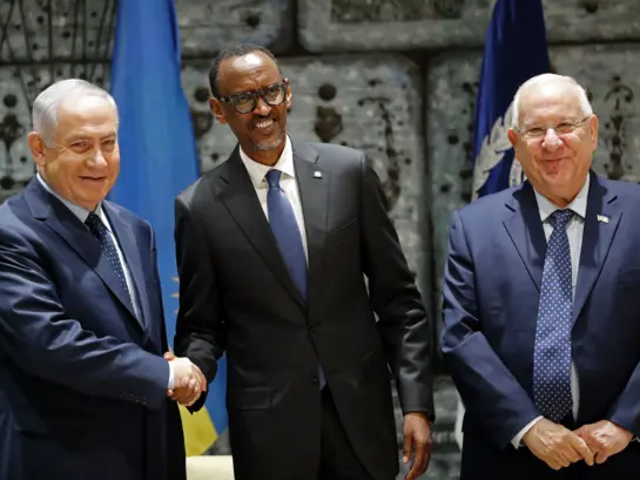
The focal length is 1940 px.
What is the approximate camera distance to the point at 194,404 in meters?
4.75

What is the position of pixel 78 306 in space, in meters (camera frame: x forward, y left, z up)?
(4.28, 0.53, -0.15)

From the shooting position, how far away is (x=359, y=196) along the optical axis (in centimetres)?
492

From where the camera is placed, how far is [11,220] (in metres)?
4.34

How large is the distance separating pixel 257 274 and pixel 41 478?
2.71 ft

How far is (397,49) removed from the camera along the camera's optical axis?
303 inches

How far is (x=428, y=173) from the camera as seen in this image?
25.4 feet

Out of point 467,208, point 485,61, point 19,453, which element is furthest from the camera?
point 485,61

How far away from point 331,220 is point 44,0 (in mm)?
3177

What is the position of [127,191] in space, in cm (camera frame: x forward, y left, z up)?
(713, 71, 18)

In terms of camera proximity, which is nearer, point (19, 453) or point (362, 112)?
point (19, 453)

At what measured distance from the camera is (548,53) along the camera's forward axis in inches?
299

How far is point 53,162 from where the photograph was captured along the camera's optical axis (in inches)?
175

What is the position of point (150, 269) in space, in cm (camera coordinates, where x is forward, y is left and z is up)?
(474, 41, -7)

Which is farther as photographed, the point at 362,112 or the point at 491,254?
the point at 362,112

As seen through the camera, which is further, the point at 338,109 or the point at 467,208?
the point at 338,109

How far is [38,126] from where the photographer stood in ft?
14.7

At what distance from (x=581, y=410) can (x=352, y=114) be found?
339cm

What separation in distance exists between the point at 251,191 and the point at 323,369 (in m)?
0.50

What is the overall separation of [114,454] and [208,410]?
3048 mm

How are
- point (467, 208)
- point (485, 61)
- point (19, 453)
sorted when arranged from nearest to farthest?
point (19, 453) < point (467, 208) < point (485, 61)

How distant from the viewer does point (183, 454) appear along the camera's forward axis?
4.67m

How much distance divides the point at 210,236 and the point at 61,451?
2.70ft
